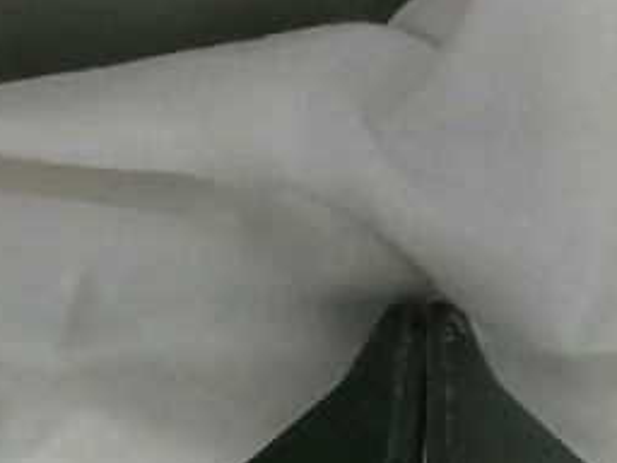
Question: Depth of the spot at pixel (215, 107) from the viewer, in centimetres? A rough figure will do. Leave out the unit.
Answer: 13

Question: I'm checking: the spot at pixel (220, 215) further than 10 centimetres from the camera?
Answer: yep

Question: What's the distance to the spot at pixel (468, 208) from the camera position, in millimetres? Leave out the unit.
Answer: 130

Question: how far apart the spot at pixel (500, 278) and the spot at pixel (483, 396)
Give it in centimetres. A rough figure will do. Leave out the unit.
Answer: 3

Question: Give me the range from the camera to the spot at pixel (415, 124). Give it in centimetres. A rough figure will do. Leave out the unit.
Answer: 13

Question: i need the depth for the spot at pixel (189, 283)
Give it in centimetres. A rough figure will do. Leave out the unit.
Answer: 14

